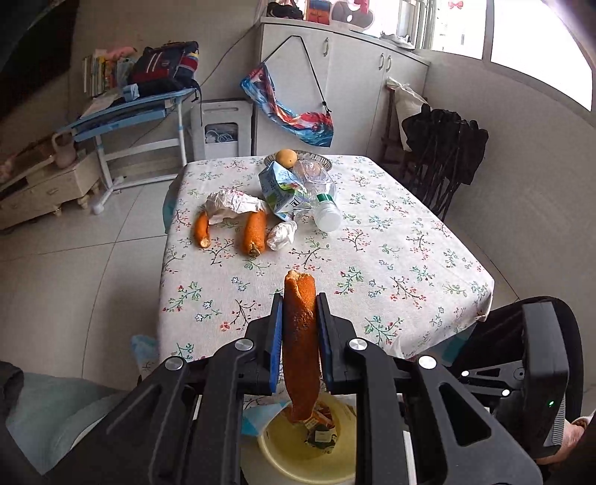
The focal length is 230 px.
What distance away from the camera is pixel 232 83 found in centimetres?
115.5

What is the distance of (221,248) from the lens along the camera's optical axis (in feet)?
0.979

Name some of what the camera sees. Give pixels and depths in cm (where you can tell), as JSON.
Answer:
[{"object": "bottle", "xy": [320, 187], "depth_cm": 35.6}, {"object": "yellow basin", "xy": [272, 448]}, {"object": "tablecloth", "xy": [391, 261], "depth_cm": 31.0}, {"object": "carton", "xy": [283, 190], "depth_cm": 33.7}]

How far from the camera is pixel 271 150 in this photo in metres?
1.339

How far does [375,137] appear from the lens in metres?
1.437

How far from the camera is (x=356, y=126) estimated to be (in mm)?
1354

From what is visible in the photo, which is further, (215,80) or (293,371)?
(215,80)

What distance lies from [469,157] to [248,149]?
122.6 centimetres

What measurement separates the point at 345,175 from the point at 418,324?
378 mm

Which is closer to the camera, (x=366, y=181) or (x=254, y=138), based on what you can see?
(x=366, y=181)

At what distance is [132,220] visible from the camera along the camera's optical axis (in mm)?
960

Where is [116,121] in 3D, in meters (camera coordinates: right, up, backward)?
(-0.858, 0.574, -0.723)

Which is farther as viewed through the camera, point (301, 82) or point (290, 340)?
point (301, 82)

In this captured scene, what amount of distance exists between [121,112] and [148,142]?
0.476 m

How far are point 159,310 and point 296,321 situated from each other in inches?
7.65

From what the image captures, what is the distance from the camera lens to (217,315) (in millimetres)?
221

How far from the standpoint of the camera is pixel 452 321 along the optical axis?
247 mm

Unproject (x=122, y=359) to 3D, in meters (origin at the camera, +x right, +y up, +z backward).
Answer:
(-0.540, -0.362, -0.488)
